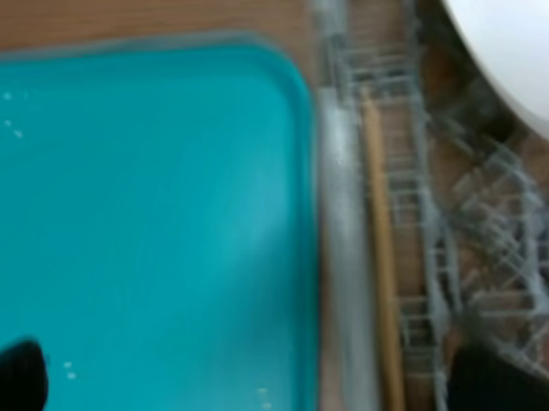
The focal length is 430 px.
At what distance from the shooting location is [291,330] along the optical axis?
271 mm

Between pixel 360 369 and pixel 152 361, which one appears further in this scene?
pixel 152 361

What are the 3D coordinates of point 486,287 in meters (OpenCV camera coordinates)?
(0.120, 0.047, 0.248)

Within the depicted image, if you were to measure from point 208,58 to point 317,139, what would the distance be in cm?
8.5

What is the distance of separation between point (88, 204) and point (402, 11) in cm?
23.8

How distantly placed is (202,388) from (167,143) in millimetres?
165

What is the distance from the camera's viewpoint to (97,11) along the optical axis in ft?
0.946

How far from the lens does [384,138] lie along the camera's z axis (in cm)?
25.6

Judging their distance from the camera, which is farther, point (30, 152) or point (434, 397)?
point (30, 152)

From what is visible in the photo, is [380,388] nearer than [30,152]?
Yes

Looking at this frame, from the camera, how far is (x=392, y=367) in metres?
0.235

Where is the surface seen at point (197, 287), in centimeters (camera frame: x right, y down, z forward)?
(-5.2, 5.4, 27.9)

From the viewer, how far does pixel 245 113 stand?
27.4 centimetres

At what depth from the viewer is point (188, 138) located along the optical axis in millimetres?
279

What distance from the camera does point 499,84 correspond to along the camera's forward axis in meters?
0.154

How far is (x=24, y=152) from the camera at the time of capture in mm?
294

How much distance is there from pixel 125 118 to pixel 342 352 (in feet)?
0.688

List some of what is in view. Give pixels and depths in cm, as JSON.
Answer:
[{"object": "thin wooden chopstick", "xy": [381, 236], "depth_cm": 24.0}]
